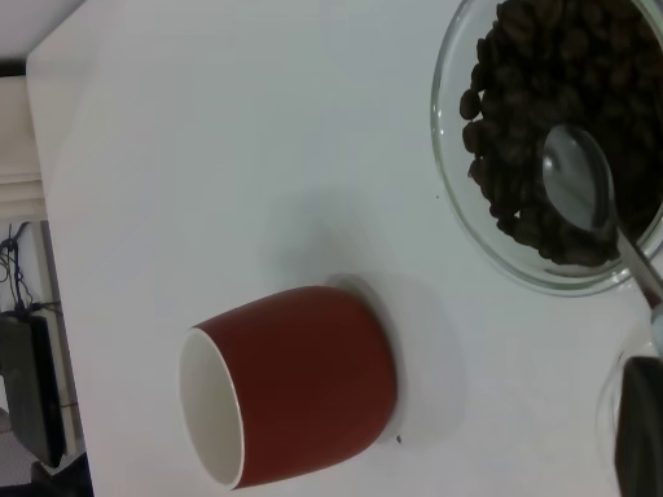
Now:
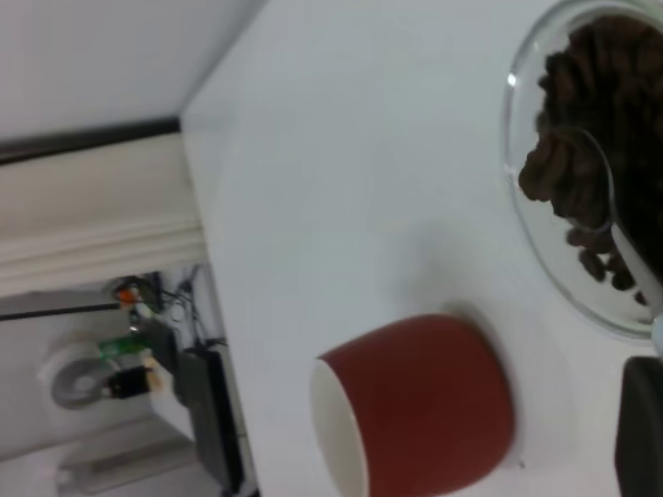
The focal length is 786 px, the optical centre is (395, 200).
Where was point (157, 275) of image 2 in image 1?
out of view
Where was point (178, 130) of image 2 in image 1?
[23, 73]
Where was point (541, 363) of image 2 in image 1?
[431, 339]
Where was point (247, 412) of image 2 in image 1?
[81, 382]
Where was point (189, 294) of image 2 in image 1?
[14, 253]
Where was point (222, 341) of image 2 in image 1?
[50, 305]
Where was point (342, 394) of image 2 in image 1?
[224, 365]
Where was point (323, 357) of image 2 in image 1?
[200, 327]
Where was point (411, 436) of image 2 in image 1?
[294, 411]
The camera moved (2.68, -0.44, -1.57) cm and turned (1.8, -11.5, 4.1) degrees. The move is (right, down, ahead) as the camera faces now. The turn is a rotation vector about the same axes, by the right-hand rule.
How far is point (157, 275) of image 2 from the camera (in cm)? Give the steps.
Same point in image 1: out of view, so can't triangulate
Depth ≈ 186.1 cm
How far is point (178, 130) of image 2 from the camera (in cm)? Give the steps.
Same point in image 1: (23, 73)
Lens distortion: small
Corrected for the turn = (23, 73) rotated by (-1.8, 11.5, -4.1) degrees = (196, 126)
Parallax in x = 196 - 178 = 18 px
Pixels from centre = 196 - 395 = -199 px
Depth = (focal length × move right - pixels from centre × move ahead) / parallax = (786 × 2.68 - (-199) × (-1.57)) / 18 = (2106.48 - 312.43) / 18 = 1794.05 / 18 = 99.7 cm
